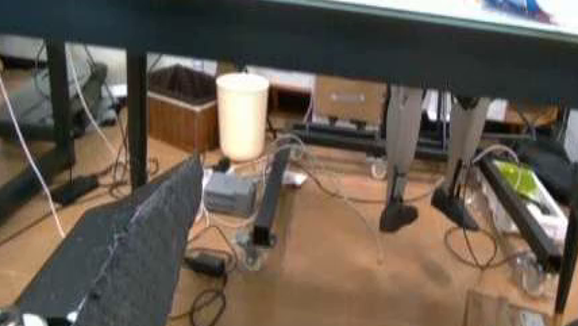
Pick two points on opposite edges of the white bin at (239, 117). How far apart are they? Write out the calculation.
Physical size ≈ 21.7 cm
Edges: (218, 117), (265, 117)
Apparent size = 265 − 218 = 47 px
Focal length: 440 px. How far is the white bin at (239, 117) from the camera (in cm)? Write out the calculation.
Depth = focal length × physical size / apparent size = 440 × 21.7 / 47 = 203.1 cm
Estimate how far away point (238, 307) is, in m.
1.31
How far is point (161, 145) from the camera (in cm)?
212.9
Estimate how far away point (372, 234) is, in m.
1.72
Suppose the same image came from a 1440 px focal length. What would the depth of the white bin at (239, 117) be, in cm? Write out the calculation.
Depth = focal length × physical size / apparent size = 1440 × 21.7 / 47 = 664.9 cm
